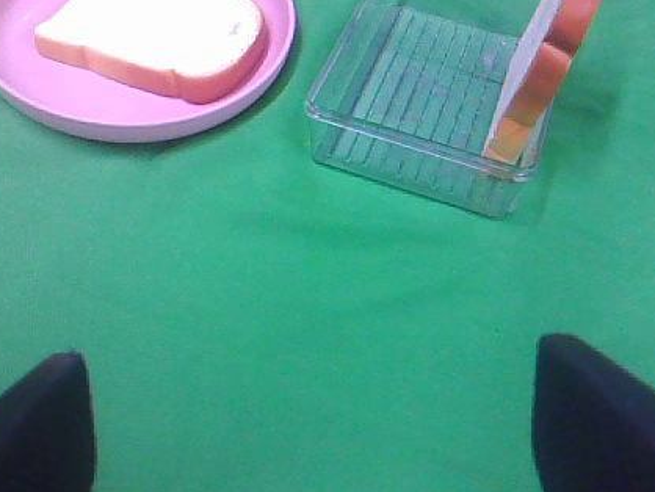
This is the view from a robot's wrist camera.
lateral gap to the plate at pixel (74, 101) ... 134 mm left
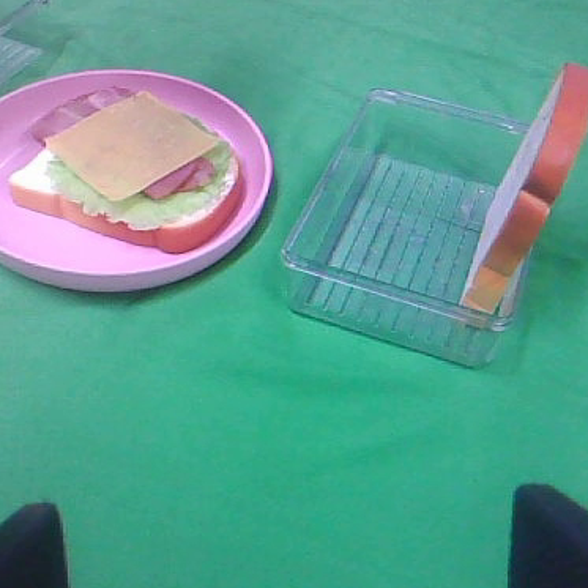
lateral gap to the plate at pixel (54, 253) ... 130 mm left
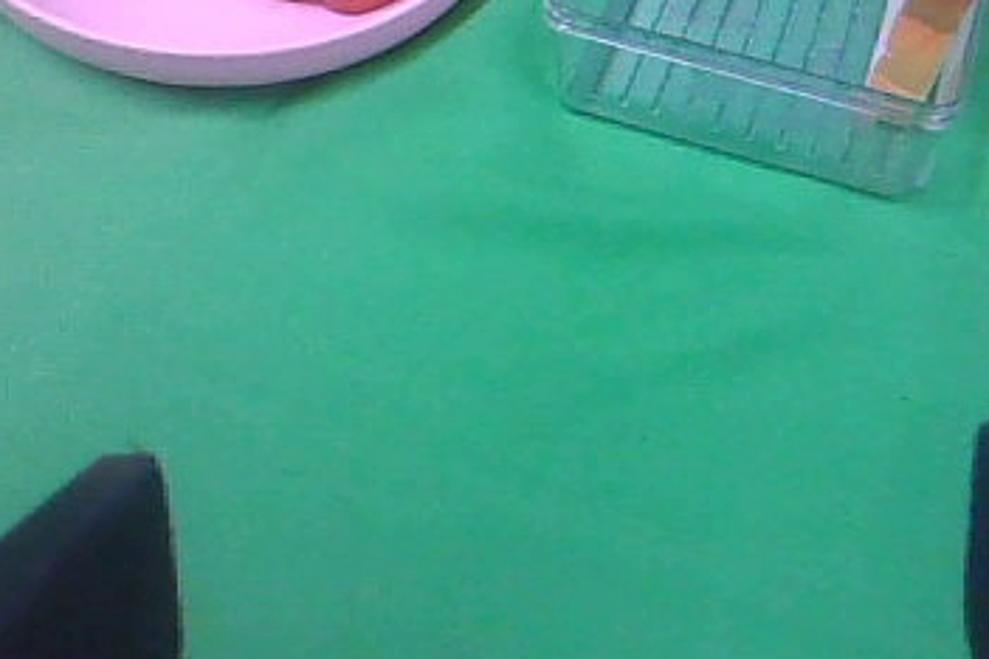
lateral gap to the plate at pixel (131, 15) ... 138 mm left
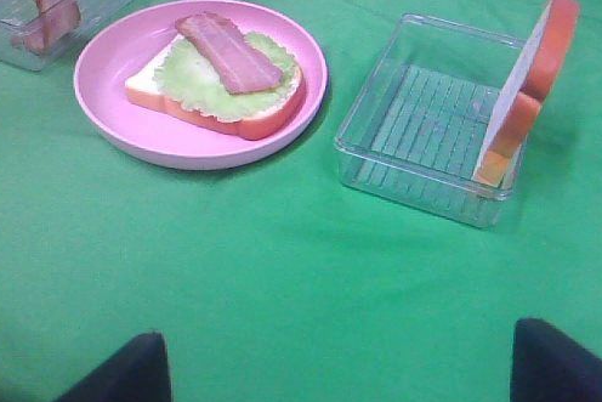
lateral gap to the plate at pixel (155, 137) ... 134 mm left
